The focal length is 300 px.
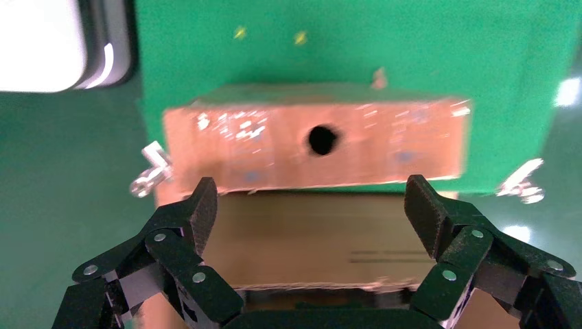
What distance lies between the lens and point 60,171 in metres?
0.43

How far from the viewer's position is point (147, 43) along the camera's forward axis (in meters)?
0.37

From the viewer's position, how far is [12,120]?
1.326ft

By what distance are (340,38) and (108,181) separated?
38.1cm

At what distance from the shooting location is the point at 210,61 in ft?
1.25

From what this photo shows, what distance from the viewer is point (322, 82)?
0.39m

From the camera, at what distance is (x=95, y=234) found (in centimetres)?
45.9

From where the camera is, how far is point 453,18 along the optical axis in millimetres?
369

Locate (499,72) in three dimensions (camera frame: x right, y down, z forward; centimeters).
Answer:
(27.1, -12.6, 39.0)

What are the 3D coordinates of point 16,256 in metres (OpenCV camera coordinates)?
(-0.437, 0.141, 0.469)

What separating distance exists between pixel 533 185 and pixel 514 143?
0.08 m

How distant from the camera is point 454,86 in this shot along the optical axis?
1.294 feet

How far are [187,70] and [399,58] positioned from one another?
0.27 m

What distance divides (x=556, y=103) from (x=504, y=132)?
0.08m

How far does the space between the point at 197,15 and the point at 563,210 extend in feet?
1.97

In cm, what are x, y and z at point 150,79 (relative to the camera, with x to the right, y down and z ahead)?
(-18.4, -11.4, 38.5)

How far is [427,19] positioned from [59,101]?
0.49 metres

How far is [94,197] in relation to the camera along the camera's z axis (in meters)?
0.44
